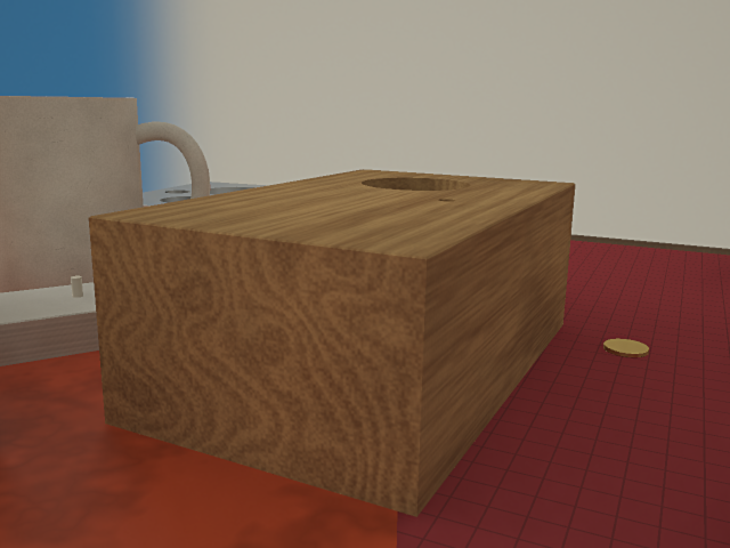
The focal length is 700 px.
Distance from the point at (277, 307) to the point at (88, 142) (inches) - 8.1 in
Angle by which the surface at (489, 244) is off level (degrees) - 90 degrees
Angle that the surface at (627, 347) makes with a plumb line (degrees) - 89 degrees
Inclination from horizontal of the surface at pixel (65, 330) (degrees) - 90 degrees
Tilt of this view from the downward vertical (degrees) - 76 degrees
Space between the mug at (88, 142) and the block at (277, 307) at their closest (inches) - 3.4 in
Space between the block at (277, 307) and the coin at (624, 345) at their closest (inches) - 0.8 in
